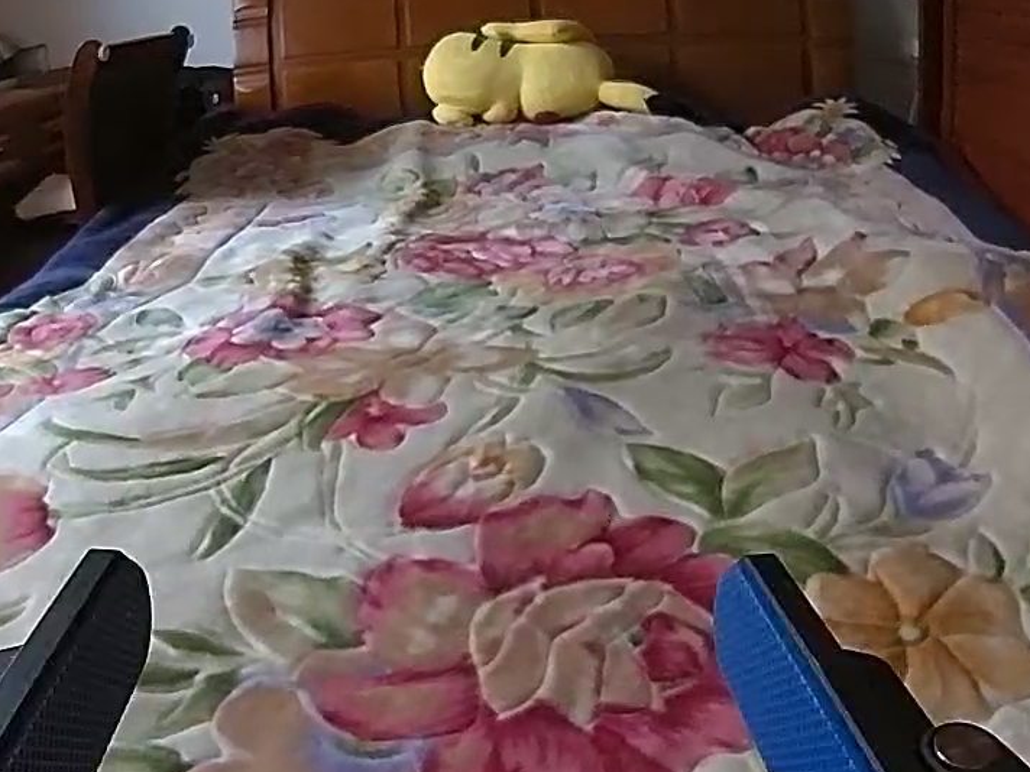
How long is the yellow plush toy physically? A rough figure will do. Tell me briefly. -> Around 38 centimeters long.
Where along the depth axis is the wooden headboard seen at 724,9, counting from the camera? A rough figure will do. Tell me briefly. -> 182 centimeters or so.
